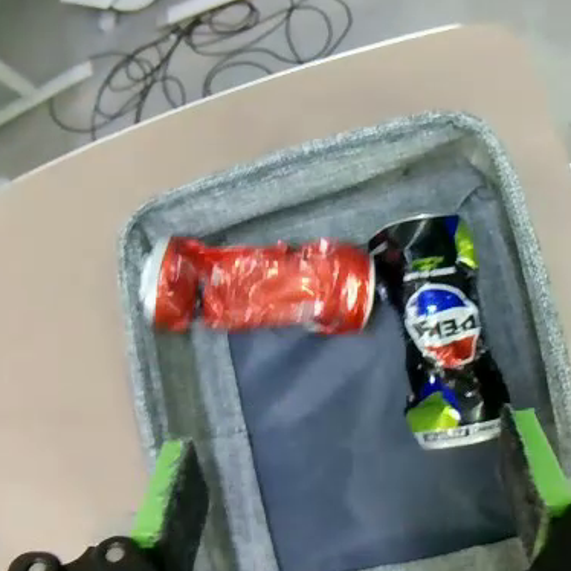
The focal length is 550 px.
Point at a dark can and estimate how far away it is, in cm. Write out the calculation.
Location: (426, 263)
Edges: (415, 217), (466, 445)
Size in pixels = sqrt((466 - 415)^2 + (445 - 217)^2) = 234 px
True size: about 12.7 cm
Distance = focal length * true size / size in pixels = 550 * 12.7 / 234 = 29.9 cm
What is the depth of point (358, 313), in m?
0.314
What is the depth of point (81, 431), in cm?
38.9
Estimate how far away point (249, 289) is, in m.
0.309
